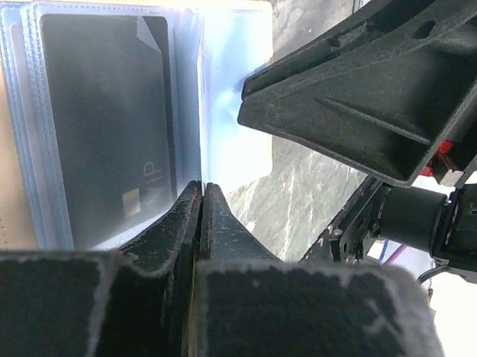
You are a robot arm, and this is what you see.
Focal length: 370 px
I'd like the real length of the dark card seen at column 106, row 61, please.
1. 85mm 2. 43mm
1
